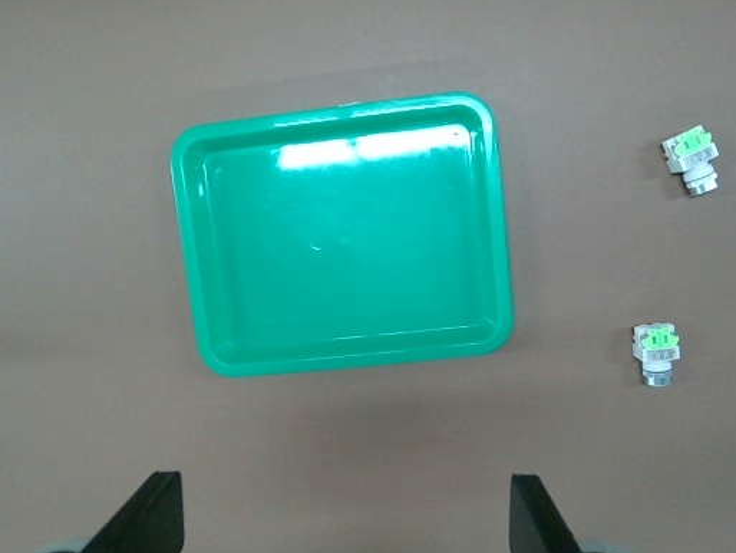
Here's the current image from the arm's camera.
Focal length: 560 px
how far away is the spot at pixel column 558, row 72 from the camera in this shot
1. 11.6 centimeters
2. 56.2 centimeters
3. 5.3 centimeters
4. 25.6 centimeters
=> 2
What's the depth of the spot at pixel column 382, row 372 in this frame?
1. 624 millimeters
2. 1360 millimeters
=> 1
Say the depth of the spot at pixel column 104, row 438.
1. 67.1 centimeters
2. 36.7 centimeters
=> 1
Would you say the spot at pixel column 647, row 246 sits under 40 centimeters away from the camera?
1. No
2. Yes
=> 1
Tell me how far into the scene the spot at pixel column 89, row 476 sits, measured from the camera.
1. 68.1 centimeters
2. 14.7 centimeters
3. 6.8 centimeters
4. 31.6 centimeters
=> 1
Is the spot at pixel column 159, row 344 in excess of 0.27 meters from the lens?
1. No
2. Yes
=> 2
